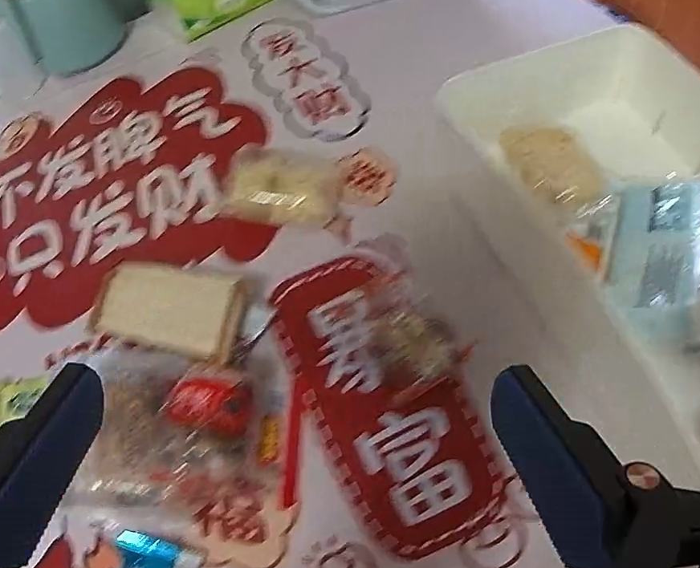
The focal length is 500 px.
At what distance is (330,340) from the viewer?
12.30 inches

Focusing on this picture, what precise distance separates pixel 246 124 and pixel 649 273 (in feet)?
1.124

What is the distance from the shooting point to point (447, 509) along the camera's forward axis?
259 mm

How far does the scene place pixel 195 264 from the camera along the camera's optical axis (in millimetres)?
344

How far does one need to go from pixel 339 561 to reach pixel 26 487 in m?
0.223

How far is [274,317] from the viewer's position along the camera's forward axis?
0.322m

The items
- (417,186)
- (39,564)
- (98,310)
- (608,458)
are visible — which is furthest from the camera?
(417,186)

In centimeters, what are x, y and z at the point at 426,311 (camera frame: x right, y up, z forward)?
(5.0, -1.8, 31.8)

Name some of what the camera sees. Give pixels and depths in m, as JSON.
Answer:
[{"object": "cracker pack", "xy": [287, 184], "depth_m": 0.341}, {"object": "red label", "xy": [199, 404], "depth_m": 0.248}, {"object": "small nut pack", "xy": [416, 332], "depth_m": 0.281}, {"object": "sandwich pack", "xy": [175, 312], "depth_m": 0.298}]

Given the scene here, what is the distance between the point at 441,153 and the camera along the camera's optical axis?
0.382 m

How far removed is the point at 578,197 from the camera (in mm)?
308

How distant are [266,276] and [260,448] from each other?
11.8cm

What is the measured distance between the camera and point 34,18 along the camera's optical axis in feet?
1.320

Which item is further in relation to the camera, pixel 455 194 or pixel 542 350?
pixel 455 194

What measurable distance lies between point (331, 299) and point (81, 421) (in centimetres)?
24.0

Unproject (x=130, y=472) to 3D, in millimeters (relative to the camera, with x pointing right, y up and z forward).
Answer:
(-116, -106, 237)

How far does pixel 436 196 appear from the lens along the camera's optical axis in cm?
36.2

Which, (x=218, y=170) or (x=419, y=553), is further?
(x=218, y=170)
